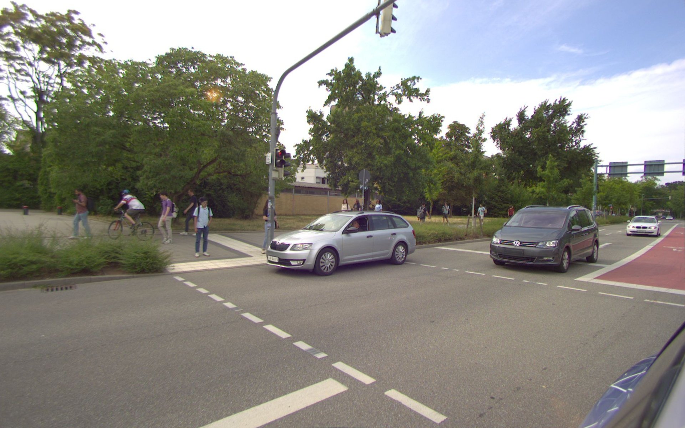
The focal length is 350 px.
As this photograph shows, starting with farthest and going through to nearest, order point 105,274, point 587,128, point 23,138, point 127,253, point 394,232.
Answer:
point 587,128, point 23,138, point 394,232, point 127,253, point 105,274

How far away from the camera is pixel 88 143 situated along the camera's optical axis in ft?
43.3

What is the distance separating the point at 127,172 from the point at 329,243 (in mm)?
14842

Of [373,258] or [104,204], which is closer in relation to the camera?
[373,258]

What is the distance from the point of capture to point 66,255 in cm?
723

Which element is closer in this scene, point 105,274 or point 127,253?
point 105,274

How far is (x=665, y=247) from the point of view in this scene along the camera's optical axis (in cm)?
1531

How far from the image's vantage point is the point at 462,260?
10.6 metres

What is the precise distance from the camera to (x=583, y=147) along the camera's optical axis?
5283 cm

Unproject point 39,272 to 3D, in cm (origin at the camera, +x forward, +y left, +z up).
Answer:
(714, 601, -122)

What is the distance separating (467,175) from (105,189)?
847 inches

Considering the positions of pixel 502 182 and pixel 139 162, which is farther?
pixel 502 182

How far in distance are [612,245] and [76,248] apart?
19.8 meters

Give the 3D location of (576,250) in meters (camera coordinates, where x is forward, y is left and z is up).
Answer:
(9.38, -6.31, -1.03)

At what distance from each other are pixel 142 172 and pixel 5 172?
2776 cm

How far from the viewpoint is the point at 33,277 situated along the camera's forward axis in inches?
273

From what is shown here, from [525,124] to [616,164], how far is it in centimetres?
1492

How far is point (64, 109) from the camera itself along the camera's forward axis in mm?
12790

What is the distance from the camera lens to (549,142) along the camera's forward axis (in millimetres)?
53492

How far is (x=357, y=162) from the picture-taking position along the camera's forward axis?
95.2ft

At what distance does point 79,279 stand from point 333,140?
20390 millimetres

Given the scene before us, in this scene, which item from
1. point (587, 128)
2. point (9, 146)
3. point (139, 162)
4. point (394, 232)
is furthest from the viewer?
point (587, 128)

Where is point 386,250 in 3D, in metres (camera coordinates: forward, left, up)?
(9.45, -1.30, -1.04)
